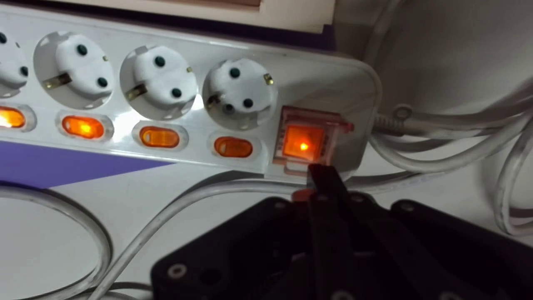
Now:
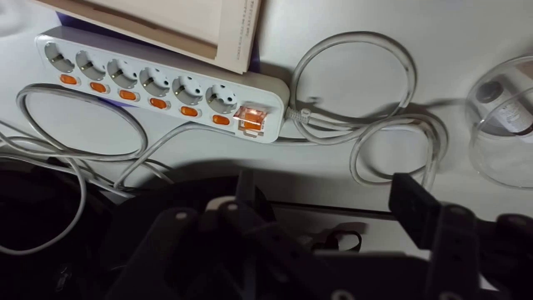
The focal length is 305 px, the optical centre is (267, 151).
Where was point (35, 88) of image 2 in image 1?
out of view
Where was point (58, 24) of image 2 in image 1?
out of view
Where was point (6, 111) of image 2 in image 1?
out of view
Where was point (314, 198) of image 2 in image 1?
hidden
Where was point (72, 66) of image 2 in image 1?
out of view
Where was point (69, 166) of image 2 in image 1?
out of view
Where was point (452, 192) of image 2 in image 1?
out of view
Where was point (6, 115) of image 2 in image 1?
out of view
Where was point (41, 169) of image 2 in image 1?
out of view
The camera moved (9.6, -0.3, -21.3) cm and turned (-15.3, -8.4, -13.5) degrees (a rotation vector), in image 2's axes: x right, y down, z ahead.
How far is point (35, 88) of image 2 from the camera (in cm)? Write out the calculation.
In image 1: out of view, so can't triangulate
Depth by eye: about 46.2 cm
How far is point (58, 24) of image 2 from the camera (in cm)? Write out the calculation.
In image 1: out of view, so can't triangulate
Depth by eye: about 38.8 cm
